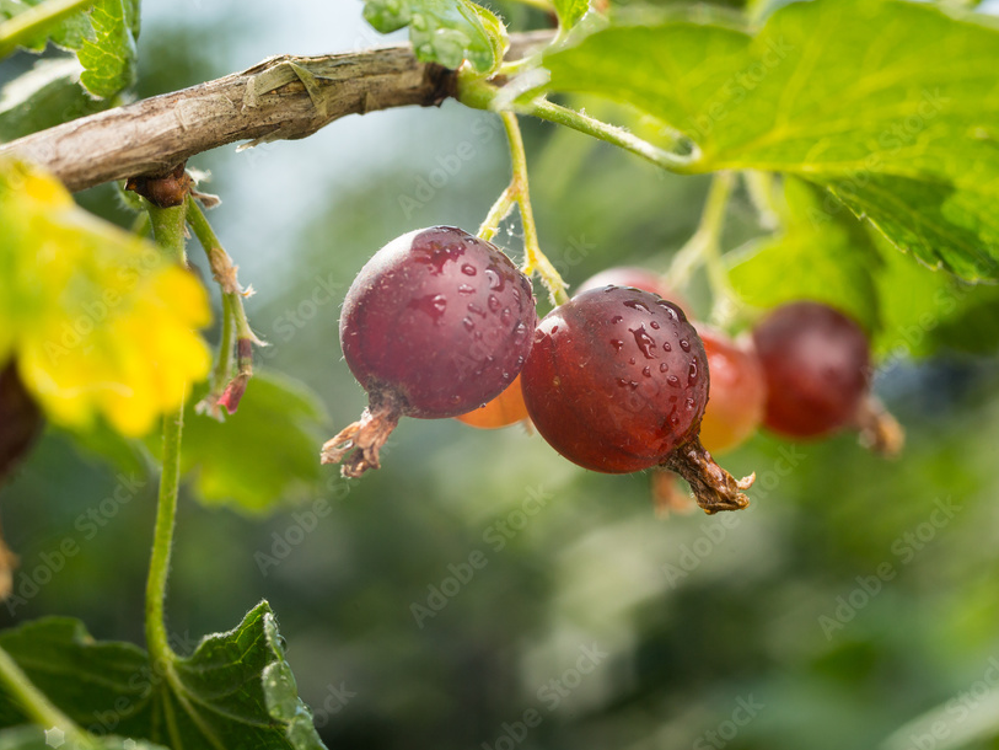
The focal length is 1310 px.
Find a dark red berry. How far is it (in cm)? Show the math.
Location: (431, 335)
Edge pixels: (338, 460), (493, 246)
Apparent size = √((493 − 338)² + (460 − 246)²) = 264 px
Physical size ≈ 1.8 cm
Depth = focal length × physical size ÷ apparent size = 1310 × 1.8 ÷ 264 = 8.9 cm
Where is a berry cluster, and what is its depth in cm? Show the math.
Location: (592, 364)
Edge pixels: (342, 330), (897, 428)
Apparent size = √((897 − 342)² + (428 − 330)²) = 564 px
Physical size ≈ 4.1 cm
Depth = focal length × physical size ÷ apparent size = 1310 × 4.1 ÷ 564 = 9.5 cm
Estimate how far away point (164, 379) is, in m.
0.07
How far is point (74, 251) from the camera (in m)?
0.07
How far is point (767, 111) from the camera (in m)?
0.09
